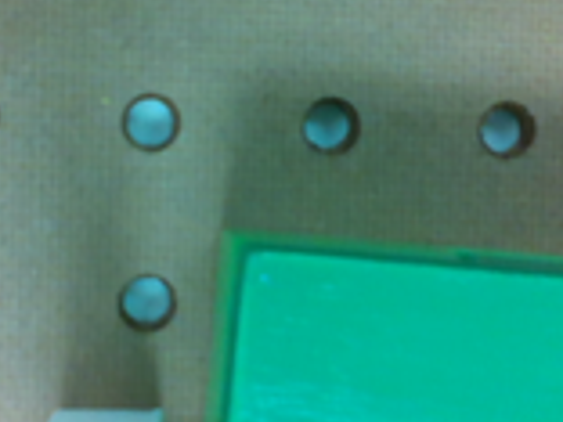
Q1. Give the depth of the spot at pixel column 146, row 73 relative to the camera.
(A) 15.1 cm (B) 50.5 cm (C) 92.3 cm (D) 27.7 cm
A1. (A)

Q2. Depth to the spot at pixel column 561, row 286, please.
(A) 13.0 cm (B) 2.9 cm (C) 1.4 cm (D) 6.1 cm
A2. (A)

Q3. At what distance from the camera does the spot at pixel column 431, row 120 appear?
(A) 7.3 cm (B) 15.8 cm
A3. (B)

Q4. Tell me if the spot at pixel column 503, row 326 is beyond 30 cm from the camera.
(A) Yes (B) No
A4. (B)

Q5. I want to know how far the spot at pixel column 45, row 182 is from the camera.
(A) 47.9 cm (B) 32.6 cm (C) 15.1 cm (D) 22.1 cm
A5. (C)

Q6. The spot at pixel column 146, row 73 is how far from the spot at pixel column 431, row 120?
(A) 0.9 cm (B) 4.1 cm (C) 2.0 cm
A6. (B)

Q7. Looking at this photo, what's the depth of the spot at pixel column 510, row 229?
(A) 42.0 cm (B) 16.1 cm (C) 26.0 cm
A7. (B)

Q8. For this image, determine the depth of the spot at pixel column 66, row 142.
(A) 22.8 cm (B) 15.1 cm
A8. (B)

